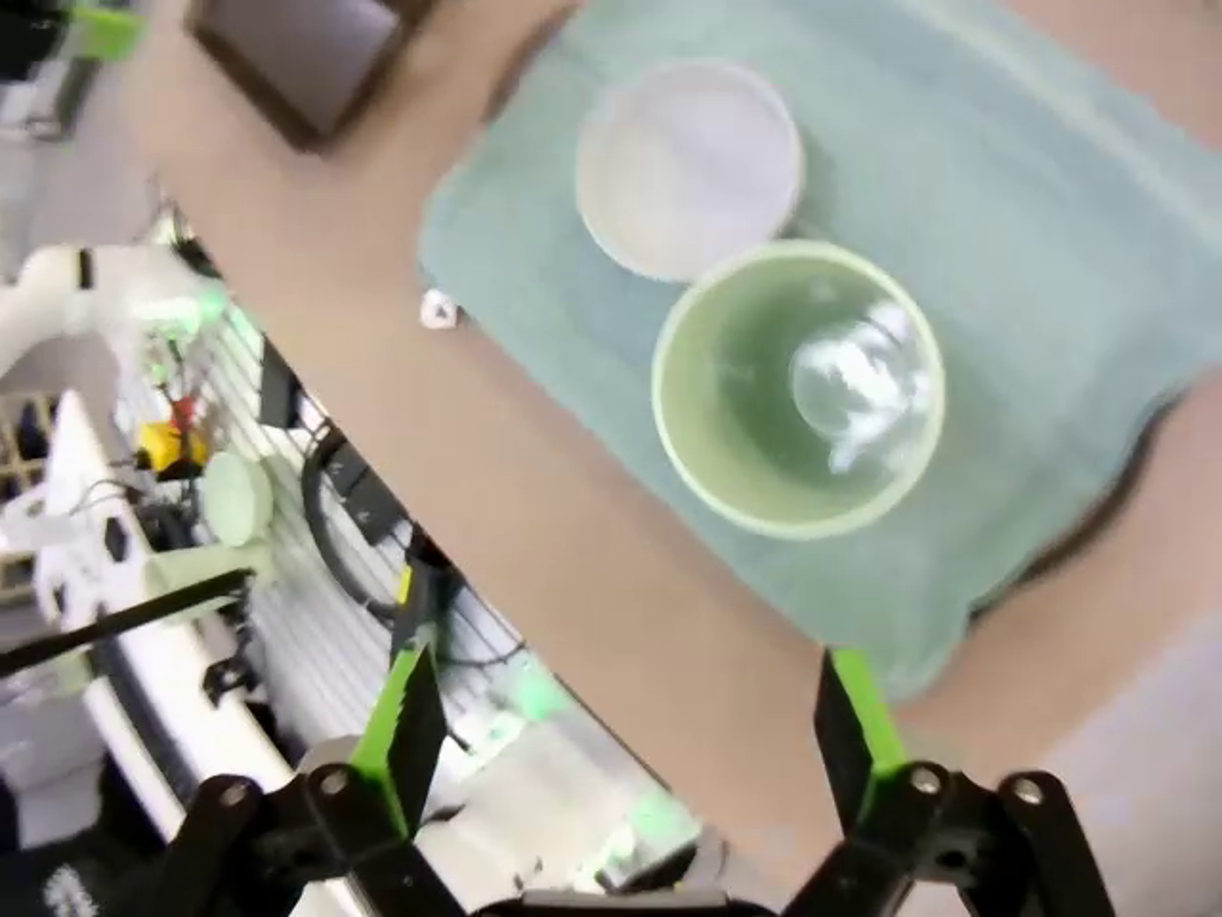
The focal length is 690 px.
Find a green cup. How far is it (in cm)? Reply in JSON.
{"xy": [799, 381], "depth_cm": 34.9}
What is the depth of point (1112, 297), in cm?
26.8
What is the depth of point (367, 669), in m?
0.748
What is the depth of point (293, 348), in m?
0.524
